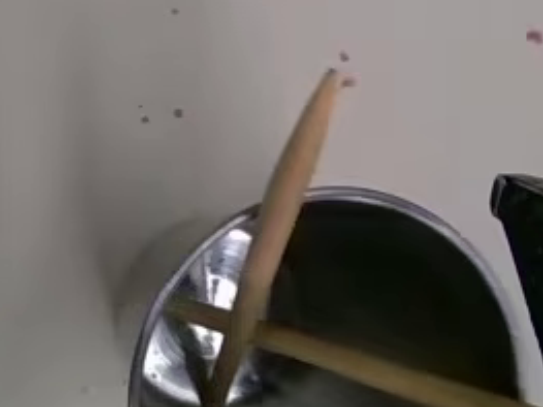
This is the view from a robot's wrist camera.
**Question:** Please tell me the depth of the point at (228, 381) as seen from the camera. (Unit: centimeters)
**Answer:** Roughly 18.0 cm from the viewpoint.

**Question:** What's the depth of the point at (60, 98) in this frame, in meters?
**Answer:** Depth: 0.201 m.

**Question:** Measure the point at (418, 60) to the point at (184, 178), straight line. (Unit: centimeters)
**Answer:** Around 7.4 cm.

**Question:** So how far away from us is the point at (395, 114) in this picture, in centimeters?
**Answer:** Its depth is about 22.7 cm.

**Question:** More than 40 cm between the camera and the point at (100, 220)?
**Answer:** No.

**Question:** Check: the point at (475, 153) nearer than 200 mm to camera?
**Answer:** No.

